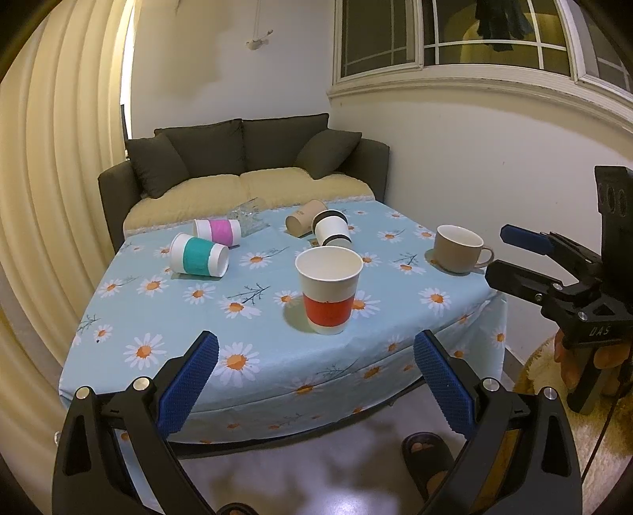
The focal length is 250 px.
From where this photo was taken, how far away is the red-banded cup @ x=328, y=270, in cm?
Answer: 27.6 centimetres.
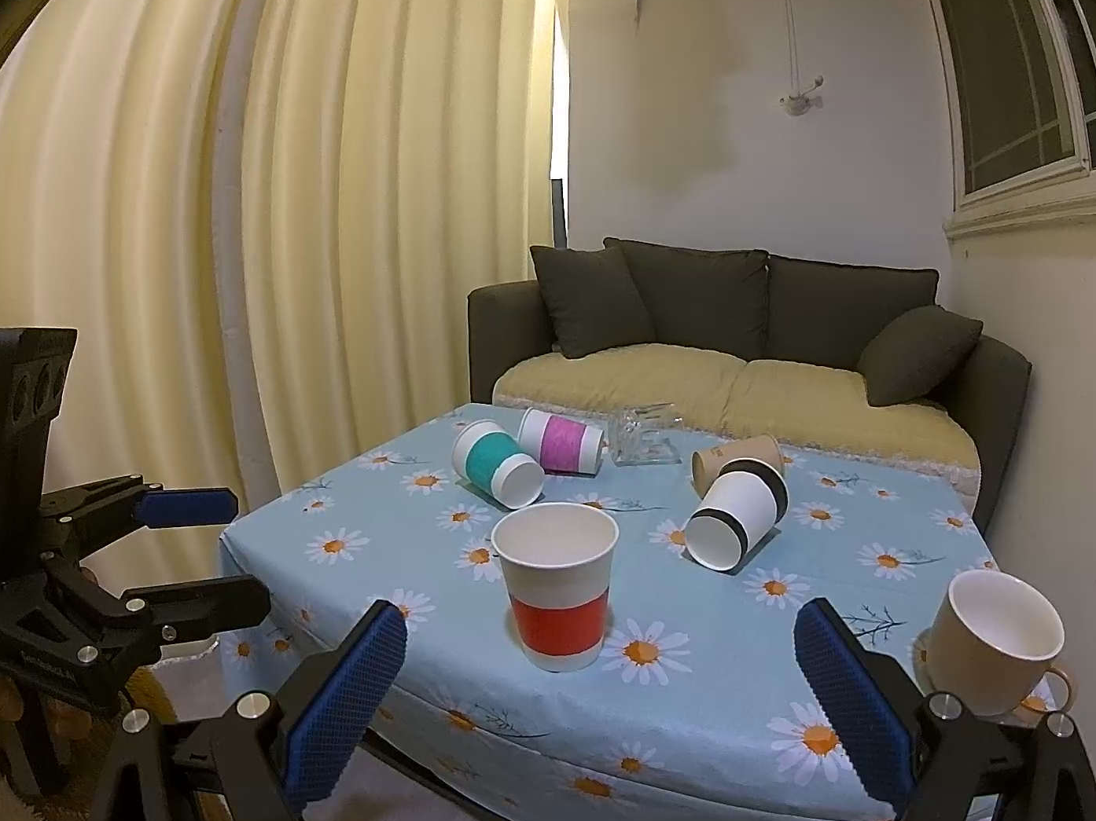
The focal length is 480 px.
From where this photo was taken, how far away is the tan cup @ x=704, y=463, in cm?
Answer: 49.3 centimetres.
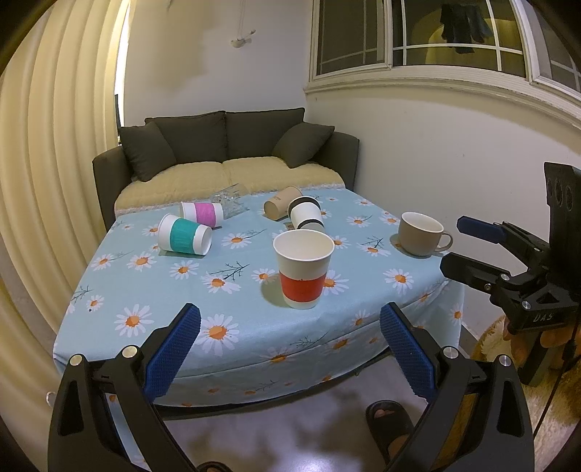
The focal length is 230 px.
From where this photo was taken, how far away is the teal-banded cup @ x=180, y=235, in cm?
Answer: 36.6 centimetres.
